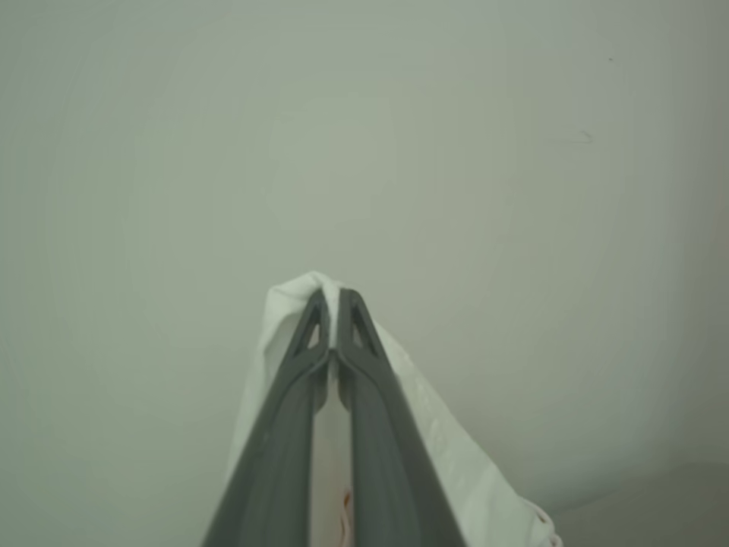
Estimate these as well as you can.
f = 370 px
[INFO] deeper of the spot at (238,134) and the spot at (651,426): spot at (651,426)
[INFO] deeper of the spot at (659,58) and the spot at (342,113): spot at (659,58)
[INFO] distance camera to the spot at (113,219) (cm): 35.3
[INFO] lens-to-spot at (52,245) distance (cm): 33.9
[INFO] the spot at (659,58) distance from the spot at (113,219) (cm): 72.5
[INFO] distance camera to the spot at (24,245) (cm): 33.0
